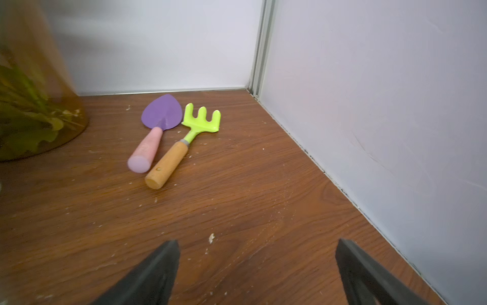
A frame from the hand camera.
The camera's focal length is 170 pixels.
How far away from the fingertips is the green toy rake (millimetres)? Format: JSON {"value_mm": 308}
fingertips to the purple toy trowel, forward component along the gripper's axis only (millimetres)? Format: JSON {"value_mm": 293}
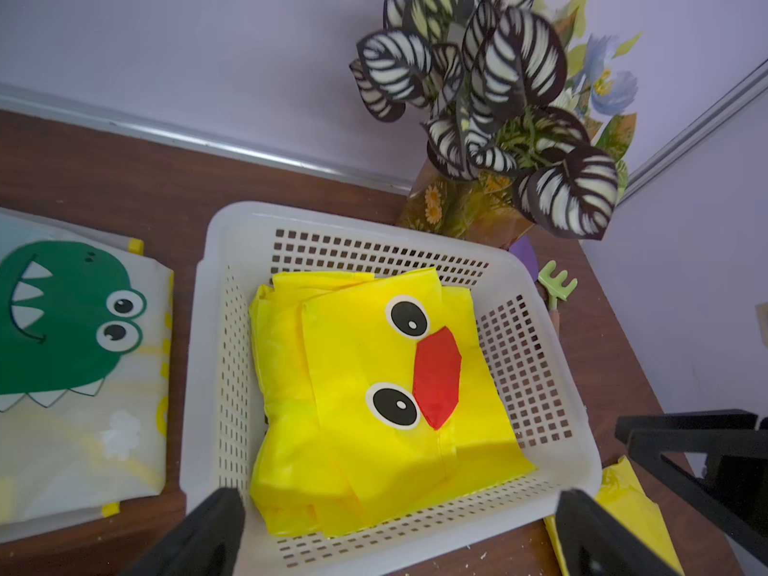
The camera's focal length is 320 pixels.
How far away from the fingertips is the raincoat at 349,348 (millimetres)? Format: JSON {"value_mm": 233}
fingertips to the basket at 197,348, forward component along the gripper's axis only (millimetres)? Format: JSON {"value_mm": 113}
